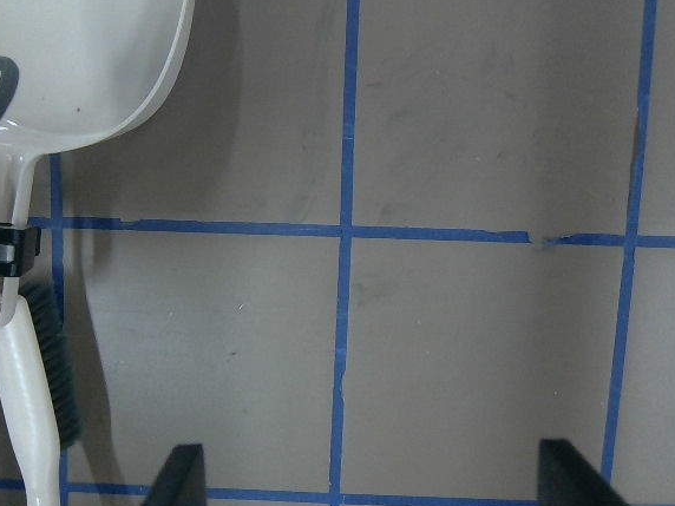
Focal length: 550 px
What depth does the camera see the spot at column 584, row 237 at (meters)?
0.45 meters
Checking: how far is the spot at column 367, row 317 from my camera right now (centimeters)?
46 centimeters
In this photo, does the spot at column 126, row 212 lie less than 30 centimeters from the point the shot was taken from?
no
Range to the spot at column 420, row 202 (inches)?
18 inches
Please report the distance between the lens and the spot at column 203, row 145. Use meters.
0.45 meters
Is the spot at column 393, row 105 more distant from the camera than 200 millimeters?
yes
